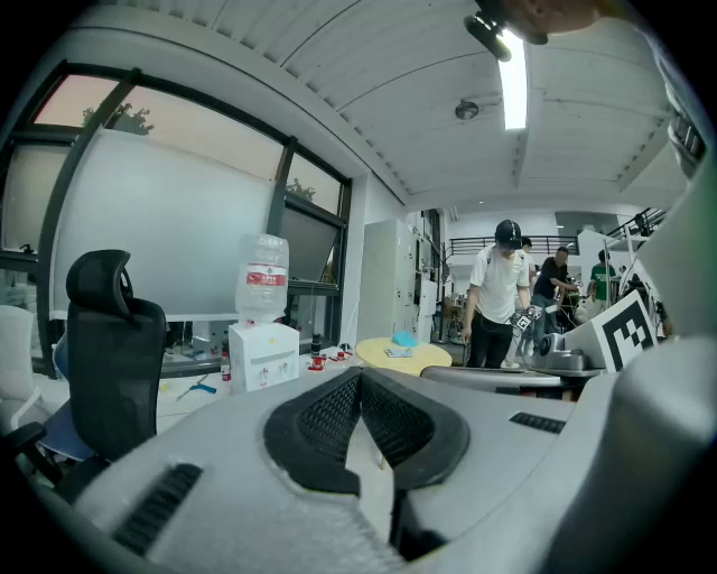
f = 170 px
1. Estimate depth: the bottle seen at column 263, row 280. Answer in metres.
0.739 metres
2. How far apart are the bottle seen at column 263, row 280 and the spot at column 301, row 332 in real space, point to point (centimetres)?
149.9 centimetres
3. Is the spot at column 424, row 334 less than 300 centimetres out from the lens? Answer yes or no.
yes
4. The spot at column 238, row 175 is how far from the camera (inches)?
42.8 inches
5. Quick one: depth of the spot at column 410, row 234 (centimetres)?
194.7 centimetres
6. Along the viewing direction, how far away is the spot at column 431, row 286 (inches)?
93.0 inches
